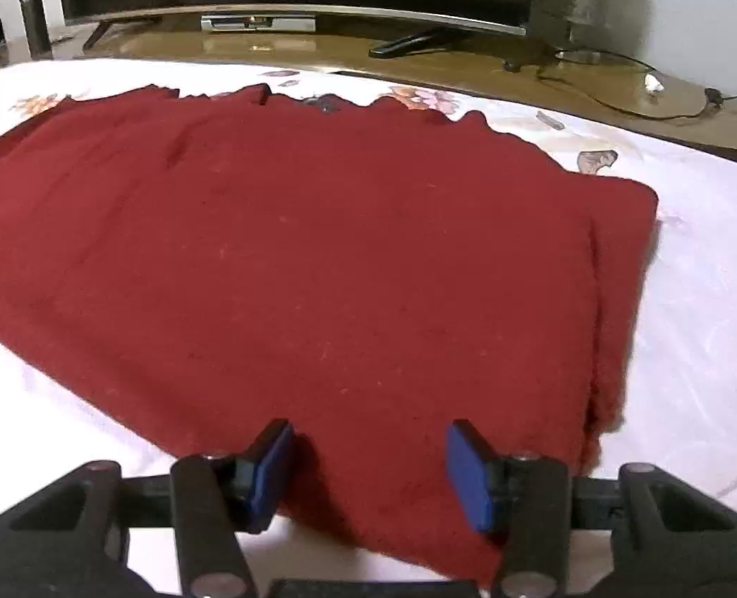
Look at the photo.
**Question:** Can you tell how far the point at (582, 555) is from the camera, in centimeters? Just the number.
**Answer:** 13.2

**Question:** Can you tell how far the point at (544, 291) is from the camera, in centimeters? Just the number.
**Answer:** 20.0

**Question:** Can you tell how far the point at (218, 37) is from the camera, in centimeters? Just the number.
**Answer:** 97.5

